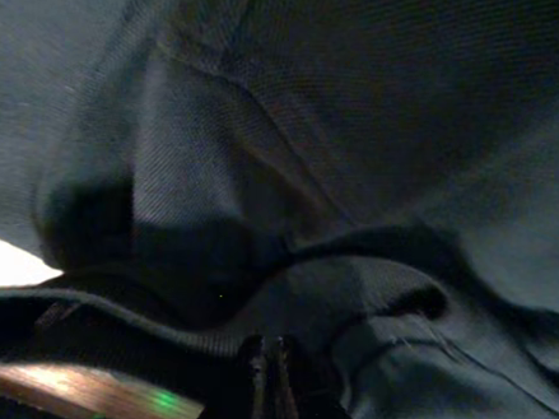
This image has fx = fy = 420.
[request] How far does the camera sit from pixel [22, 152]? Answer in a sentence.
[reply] From where the picture was taken, pixel [22, 152] is about 11.3 cm away.
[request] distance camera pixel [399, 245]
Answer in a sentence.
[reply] In this image, the depth of pixel [399, 245] is roughly 11.6 cm.
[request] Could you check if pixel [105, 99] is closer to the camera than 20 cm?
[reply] Yes.
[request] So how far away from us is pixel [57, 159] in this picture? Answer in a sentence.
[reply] In camera coordinates, pixel [57, 159] has a depth of 11.3 cm.
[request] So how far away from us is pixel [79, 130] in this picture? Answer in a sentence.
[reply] The depth of pixel [79, 130] is 10.9 cm.
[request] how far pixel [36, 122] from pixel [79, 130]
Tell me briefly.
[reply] Straight-line distance, pixel [36, 122] to pixel [79, 130]: 1.2 cm.
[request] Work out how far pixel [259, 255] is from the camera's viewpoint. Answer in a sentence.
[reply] Pixel [259, 255] lies at roughly 12.1 cm from the camera.
